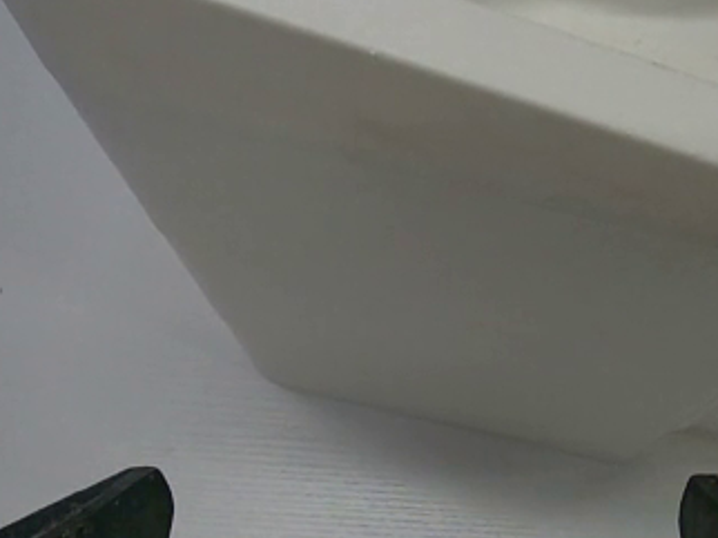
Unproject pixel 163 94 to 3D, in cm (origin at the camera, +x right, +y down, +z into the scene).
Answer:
(-3.8, -3.3, 18.1)

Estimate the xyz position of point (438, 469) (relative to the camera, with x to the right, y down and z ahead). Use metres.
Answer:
(0.035, 0.088, 0.376)

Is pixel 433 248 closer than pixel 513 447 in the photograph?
Yes

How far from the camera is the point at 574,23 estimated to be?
158mm

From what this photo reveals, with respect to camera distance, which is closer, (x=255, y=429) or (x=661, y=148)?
(x=661, y=148)

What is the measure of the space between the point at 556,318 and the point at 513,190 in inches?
2.50

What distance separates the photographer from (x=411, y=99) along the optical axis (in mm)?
157

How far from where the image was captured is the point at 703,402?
0.257m

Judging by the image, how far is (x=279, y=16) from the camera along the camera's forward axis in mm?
150

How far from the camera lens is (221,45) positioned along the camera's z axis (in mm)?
161

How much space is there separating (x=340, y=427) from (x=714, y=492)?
0.892 ft

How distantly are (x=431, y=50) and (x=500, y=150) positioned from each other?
2.4cm

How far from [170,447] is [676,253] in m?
0.273

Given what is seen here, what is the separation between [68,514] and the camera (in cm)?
12.0

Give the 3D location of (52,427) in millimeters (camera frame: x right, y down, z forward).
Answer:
(-135, 71, 397)

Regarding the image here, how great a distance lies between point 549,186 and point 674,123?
29mm

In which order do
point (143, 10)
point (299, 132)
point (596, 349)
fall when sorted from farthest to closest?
point (596, 349)
point (299, 132)
point (143, 10)

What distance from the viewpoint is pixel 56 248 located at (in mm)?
429

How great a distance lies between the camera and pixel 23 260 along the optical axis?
0.429 m

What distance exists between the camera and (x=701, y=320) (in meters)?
0.200

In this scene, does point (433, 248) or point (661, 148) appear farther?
point (433, 248)

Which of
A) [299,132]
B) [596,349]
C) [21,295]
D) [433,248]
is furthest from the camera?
[21,295]

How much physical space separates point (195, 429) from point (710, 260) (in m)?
0.272
